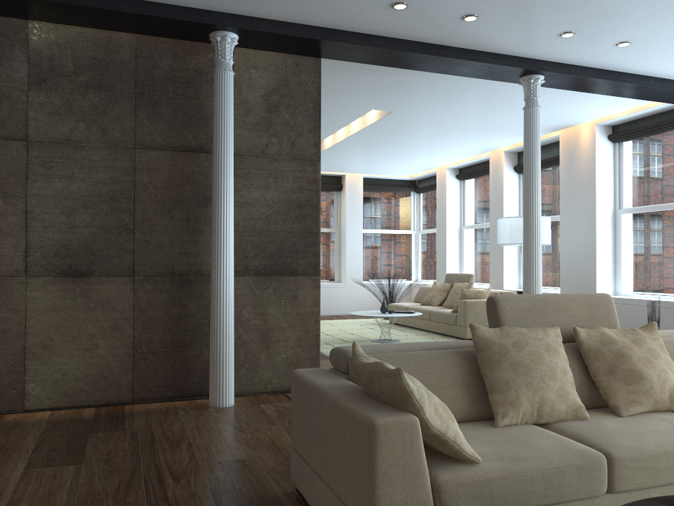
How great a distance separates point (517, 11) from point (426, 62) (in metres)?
0.99

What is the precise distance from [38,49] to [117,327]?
2171 millimetres

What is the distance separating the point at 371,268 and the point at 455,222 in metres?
2.31

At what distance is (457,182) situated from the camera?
38.2ft

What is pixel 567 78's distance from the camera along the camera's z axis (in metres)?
5.62

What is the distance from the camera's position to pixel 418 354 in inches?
108

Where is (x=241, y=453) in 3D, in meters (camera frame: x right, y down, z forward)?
(-0.55, 1.16, 3.39)

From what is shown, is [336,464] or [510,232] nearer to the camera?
[336,464]

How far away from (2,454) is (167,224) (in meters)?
1.99

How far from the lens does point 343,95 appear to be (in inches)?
260

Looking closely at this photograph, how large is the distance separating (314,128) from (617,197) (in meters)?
4.95

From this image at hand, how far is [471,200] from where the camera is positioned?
11.4 m

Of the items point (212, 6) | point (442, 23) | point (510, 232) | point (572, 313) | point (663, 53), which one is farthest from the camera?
point (510, 232)

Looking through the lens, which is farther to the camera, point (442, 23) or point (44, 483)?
point (442, 23)

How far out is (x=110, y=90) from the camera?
453cm

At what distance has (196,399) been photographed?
4.73 metres

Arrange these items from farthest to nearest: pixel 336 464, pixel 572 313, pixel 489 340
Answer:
pixel 572 313 > pixel 489 340 > pixel 336 464

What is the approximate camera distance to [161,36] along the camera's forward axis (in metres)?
4.62

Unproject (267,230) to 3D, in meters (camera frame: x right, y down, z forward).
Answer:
(-0.59, -0.19, 4.94)

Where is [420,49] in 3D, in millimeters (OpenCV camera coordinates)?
(717, -1740, 4985)

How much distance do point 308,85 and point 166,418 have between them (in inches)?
116

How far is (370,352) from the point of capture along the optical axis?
2.75m

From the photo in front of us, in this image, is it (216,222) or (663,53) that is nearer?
(216,222)
